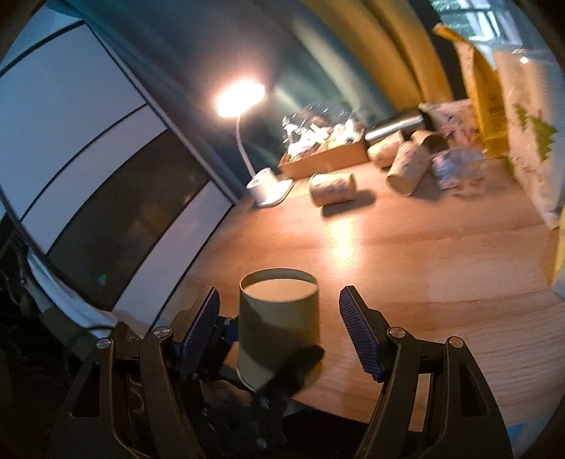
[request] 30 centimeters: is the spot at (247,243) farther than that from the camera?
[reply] yes
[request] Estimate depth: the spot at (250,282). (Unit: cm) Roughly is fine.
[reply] about 14 centimeters
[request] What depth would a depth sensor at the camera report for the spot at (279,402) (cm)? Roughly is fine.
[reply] about 10 centimeters
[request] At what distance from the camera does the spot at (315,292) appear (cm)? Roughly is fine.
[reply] about 13 centimeters
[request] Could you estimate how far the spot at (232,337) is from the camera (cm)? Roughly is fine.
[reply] about 17 centimeters
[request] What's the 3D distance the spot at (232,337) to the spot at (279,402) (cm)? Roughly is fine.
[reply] about 8 centimeters
